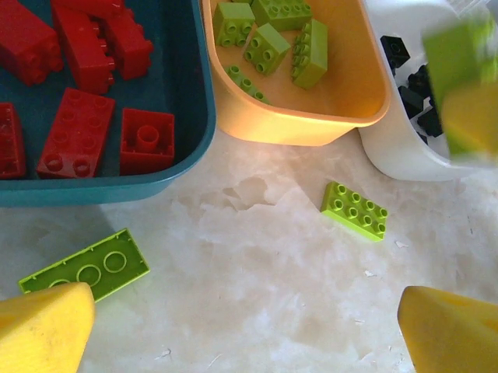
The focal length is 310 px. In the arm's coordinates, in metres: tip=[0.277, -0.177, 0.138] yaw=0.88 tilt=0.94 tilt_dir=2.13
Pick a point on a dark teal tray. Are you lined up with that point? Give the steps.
Dark teal tray: at (177, 87)
Going straight down, the gripper lands at: (170, 312)
Gap right in the image: about -0.015 m (as if seen from straight overhead; perspective puts the point's pixel right of the landing spot)
Gap up in the image: about 0.165 m
Image right, in the arm's axes = (cos(yaw), sin(yaw)) = (cos(0.88), sin(0.88)) = (0.637, 0.771)
Image up, in the arm's axes = (-sin(yaw), cos(yaw)) = (-0.771, 0.637)
Move = gap right * image right + gap up * image up = -0.015 * (0.637, 0.771) + 0.165 * (-0.771, 0.637) = (-0.137, 0.094) m
New position = tip + move = (0.277, -0.177) + (-0.137, 0.094) = (0.140, -0.083) m
Length of the move = sqrt((-0.137)^2 + 0.094^2) = 0.166 m
Lined up (within 0.02 m)? 0.166 >= 0.02, so no
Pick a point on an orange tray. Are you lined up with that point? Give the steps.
Orange tray: at (350, 99)
Going straight down, the gripper lands at: (170, 312)
Gap right in the image: about 0.148 m
Gap up in the image: about 0.194 m
Image right, in the arm's axes = (cos(yaw), sin(yaw)) = (cos(0.88), sin(0.88)) = (0.637, 0.771)
Image up, in the arm's axes = (-sin(yaw), cos(yaw)) = (-0.771, 0.637)
Move = gap right * image right + gap up * image up = 0.148 * (0.637, 0.771) + 0.194 * (-0.771, 0.637) = (-0.055, 0.238) m
New position = tip + move = (0.277, -0.177) + (-0.055, 0.238) = (0.222, 0.061) m
Length of the move = sqrt((-0.055)^2 + 0.238^2) = 0.244 m
Lined up (within 0.02 m)? 0.244 >= 0.02, so no
